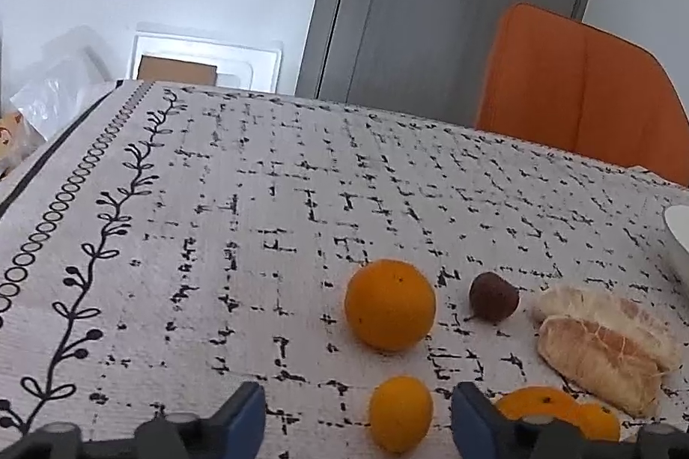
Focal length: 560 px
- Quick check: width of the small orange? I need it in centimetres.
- ~2.3cm
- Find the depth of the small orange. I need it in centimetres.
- ~18.3cm
